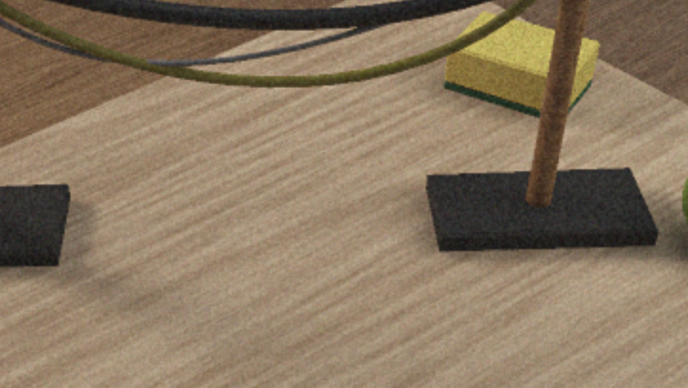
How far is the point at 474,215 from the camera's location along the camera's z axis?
68.1cm

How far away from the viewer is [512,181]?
0.707 meters

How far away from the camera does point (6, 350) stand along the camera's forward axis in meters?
0.602

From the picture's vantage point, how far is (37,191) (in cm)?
68.9

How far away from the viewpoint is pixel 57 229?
66.2 centimetres

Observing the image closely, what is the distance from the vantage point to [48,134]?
762 mm
